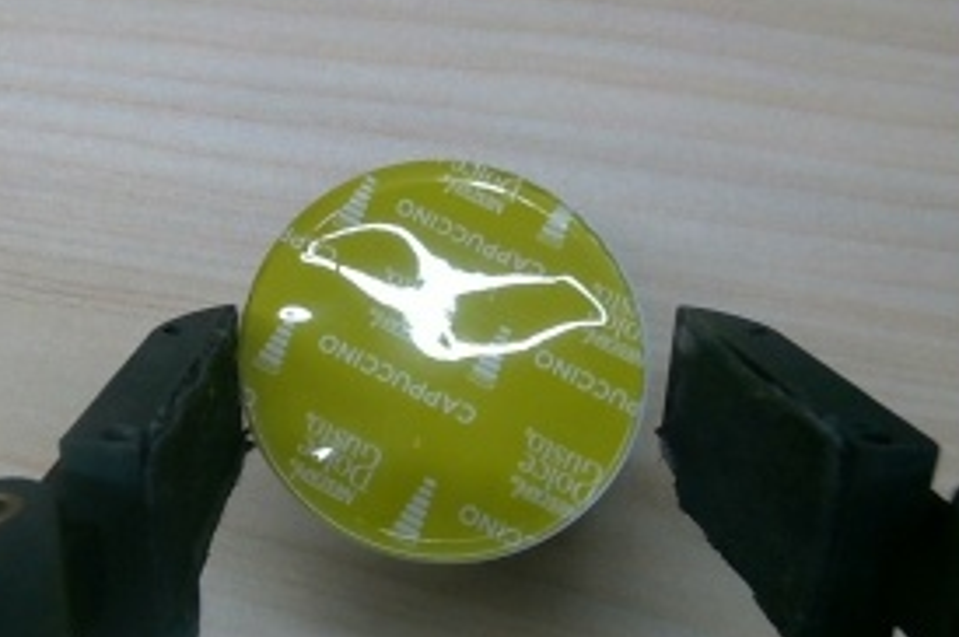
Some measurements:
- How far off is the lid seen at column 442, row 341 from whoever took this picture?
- approx. 83 mm
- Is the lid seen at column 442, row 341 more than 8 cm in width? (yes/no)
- no
